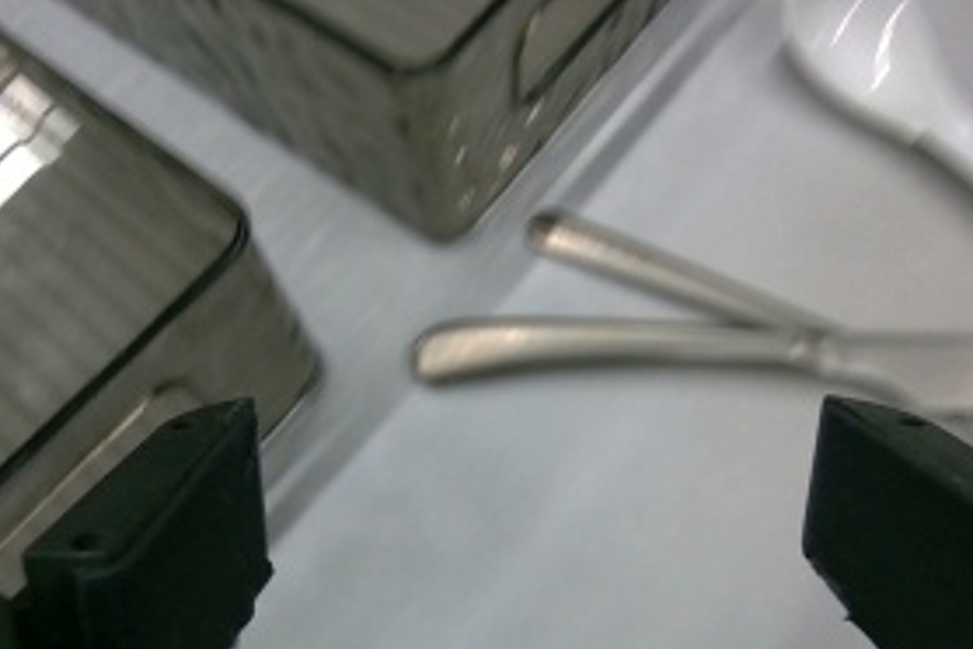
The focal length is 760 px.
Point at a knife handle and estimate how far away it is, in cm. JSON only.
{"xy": [469, 347], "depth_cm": 22.3}
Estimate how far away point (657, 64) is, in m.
0.254
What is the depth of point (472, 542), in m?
0.206
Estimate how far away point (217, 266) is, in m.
0.151
